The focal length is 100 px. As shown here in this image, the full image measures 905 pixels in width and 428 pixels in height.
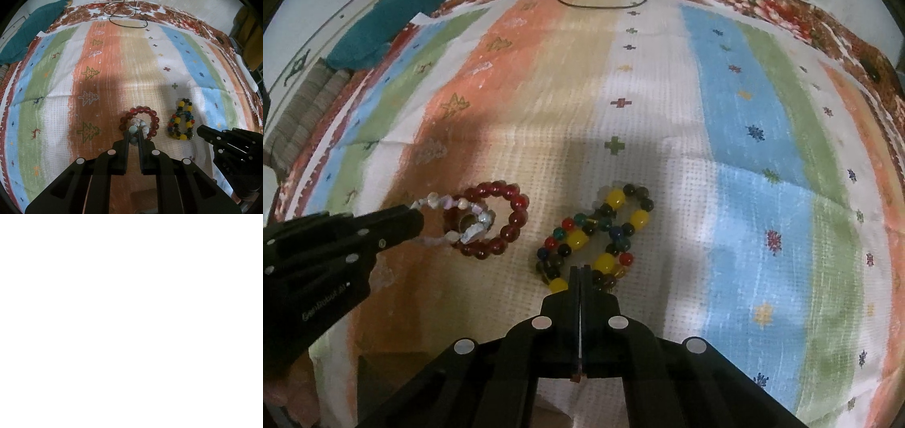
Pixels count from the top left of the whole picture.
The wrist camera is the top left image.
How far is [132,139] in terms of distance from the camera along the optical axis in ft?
0.39

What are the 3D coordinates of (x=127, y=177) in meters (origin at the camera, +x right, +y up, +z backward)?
(-0.010, -0.116, -0.141)

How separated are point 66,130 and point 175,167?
0.583ft

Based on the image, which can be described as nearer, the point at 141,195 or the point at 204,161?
the point at 141,195

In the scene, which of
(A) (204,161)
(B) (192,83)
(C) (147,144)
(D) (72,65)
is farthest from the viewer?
(B) (192,83)

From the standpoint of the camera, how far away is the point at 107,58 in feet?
0.75

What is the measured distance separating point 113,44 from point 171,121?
0.857 feet

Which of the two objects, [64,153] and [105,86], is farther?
[105,86]

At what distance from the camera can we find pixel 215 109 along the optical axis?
0.22 metres

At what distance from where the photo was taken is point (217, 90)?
0.25 meters

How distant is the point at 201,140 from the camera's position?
182 mm

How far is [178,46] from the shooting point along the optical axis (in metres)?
0.31

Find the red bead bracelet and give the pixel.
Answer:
(155, 120)

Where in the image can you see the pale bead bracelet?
(133, 130)

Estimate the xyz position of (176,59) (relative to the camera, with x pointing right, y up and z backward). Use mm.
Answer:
(134, 151, -268)

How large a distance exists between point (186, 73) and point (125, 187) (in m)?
0.31

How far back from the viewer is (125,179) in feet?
0.46

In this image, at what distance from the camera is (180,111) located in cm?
20.1

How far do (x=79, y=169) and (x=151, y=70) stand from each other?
24.0 centimetres
